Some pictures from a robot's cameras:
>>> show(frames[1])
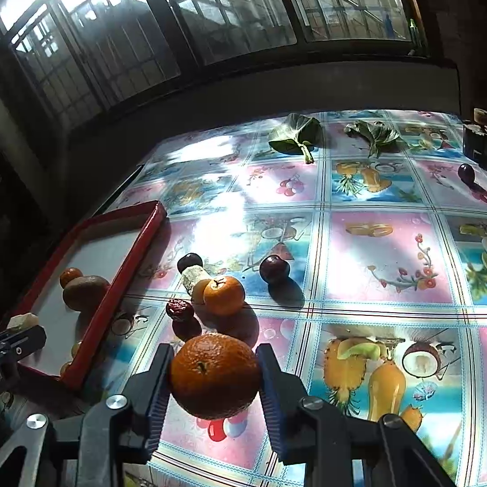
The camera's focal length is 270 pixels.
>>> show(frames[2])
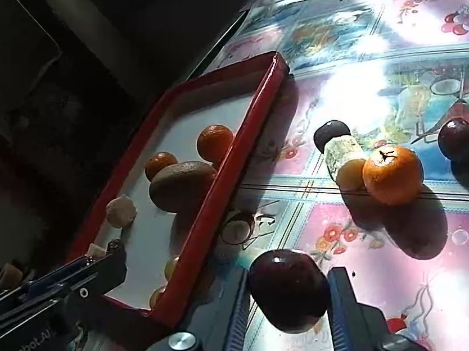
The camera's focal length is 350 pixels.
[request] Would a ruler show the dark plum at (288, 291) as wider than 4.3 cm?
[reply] No
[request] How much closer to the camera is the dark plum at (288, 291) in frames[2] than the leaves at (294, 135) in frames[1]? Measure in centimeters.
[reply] 34.0 cm
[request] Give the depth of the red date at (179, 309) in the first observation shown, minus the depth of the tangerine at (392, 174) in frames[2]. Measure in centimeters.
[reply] 6.3 cm
